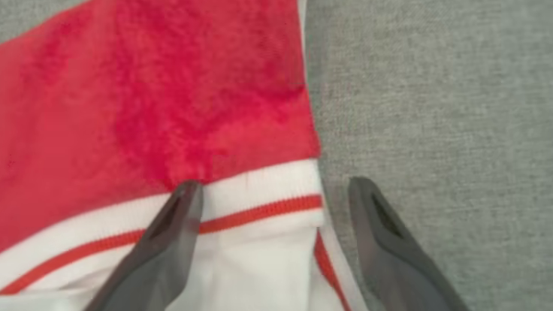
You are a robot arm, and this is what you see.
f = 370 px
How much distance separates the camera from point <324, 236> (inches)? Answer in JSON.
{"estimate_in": 3.8}
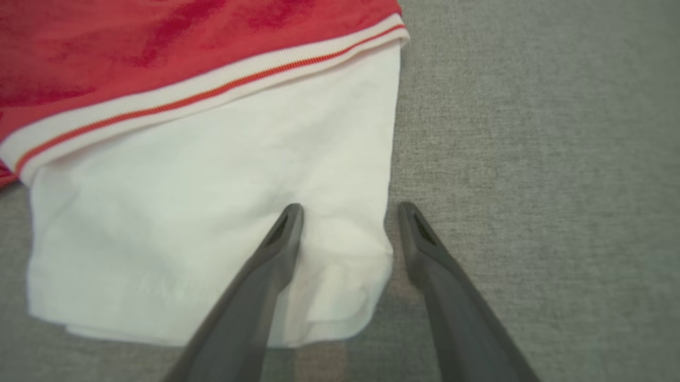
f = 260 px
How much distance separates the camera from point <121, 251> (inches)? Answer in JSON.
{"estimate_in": 3.5}
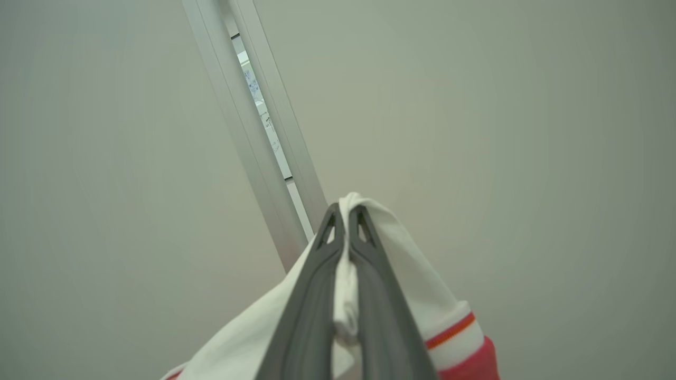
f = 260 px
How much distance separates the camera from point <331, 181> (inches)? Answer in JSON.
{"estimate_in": 13.0}
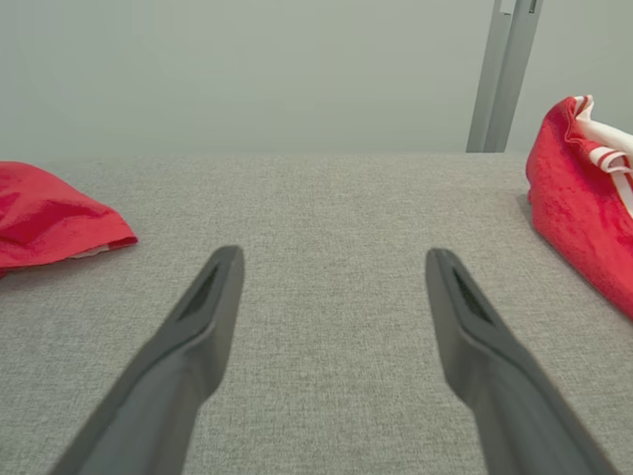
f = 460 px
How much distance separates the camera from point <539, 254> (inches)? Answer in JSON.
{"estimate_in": 12.1}
